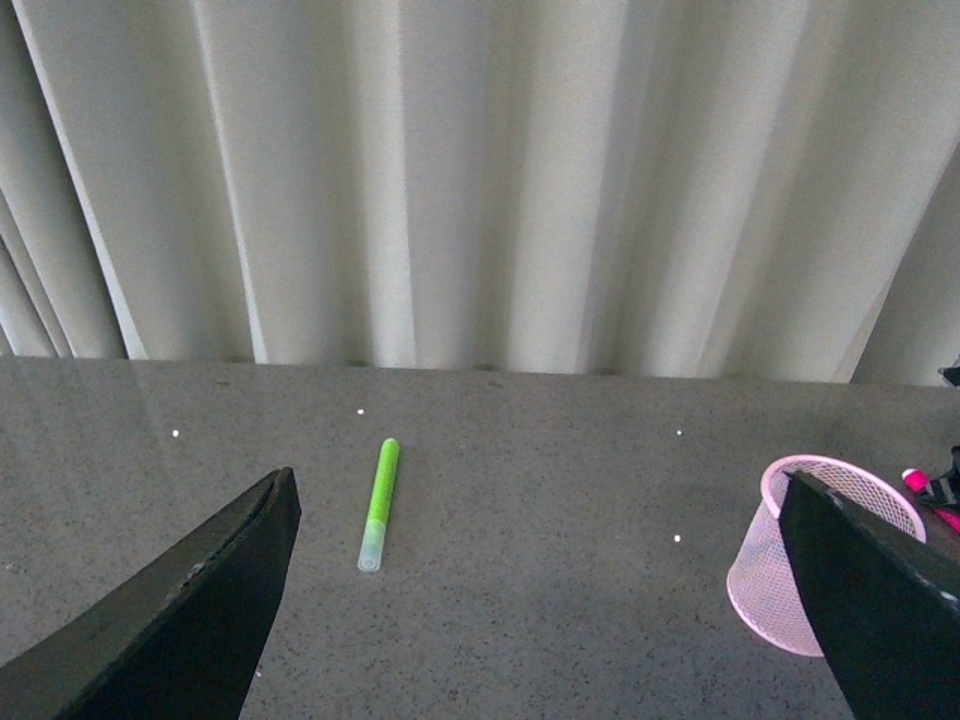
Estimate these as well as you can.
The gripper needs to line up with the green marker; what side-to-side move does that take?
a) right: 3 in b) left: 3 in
b
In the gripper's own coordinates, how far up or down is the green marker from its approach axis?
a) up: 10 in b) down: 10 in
b
